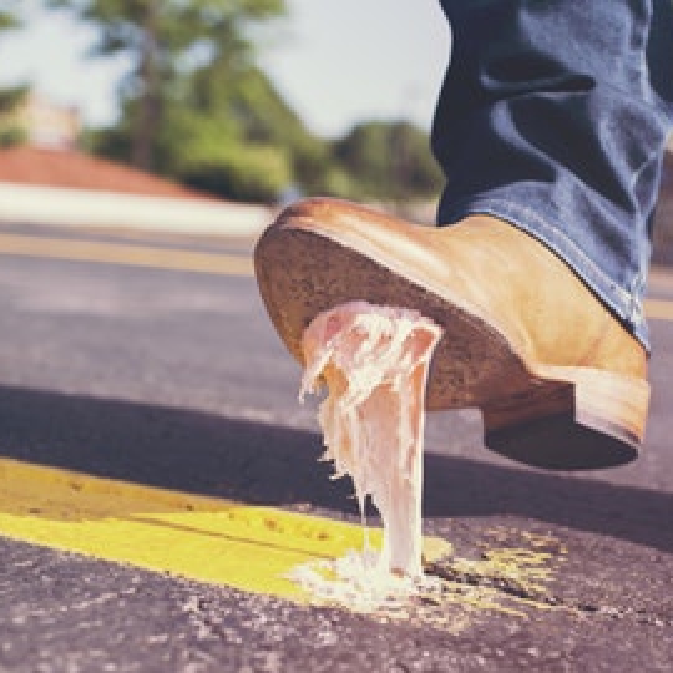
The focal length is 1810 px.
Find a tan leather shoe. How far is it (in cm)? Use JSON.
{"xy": [484, 320], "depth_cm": 99.5}
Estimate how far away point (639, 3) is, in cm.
115.9
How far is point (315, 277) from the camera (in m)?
0.974
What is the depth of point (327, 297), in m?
0.987
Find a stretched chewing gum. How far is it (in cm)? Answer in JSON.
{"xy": [375, 415], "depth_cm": 101.0}
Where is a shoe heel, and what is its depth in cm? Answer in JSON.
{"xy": [572, 422], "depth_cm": 107.9}
